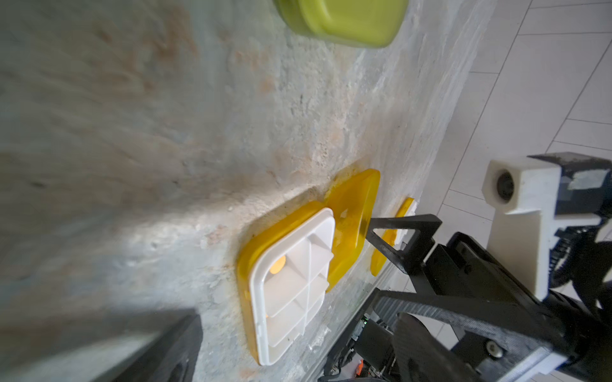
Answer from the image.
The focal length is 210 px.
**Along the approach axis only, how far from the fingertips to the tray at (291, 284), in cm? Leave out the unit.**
2.6

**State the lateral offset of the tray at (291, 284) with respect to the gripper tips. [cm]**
left by 0.4

